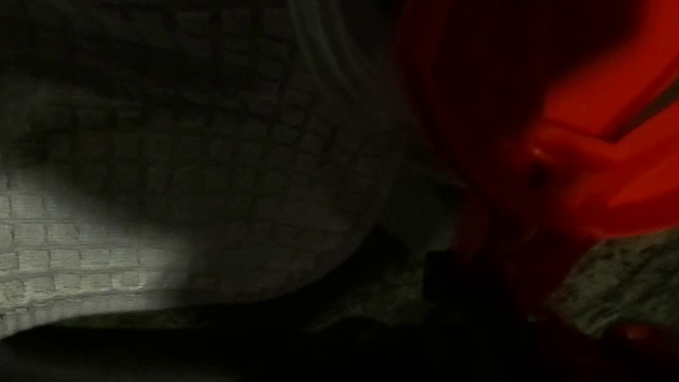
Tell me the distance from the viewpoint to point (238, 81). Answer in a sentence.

Seen from the camera, point (238, 81) lies at a depth of 0.203 m.

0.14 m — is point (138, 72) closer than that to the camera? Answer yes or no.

no

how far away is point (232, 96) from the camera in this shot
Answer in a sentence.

The range from the camera to point (232, 96) is 0.214 m.

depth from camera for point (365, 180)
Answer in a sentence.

Point (365, 180) is at a depth of 0.247 m.

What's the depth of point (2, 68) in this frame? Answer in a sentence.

The distance between the camera and point (2, 68) comes out to 0.195 m.

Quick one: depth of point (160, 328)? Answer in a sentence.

The camera is separated from point (160, 328) by 0.286 m.

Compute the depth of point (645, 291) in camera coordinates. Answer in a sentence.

Point (645, 291) sits 0.381 m from the camera.

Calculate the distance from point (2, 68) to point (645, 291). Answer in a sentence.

The estimated distance from point (645, 291) to point (2, 68) is 0.367 m.

